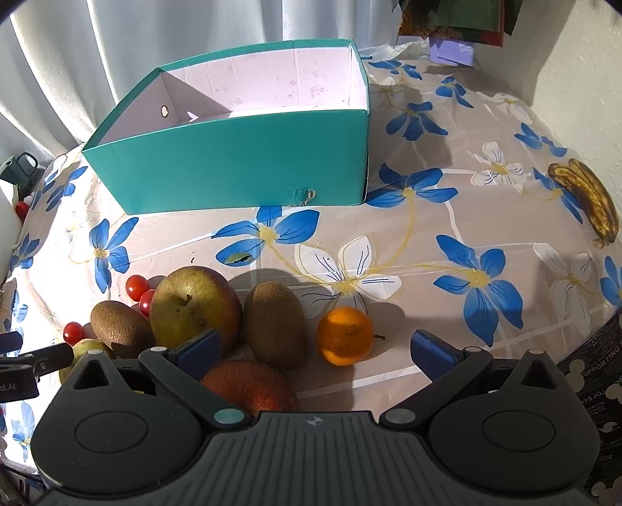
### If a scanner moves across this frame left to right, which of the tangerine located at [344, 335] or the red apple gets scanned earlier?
the red apple

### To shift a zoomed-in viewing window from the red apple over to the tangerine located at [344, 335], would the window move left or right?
right

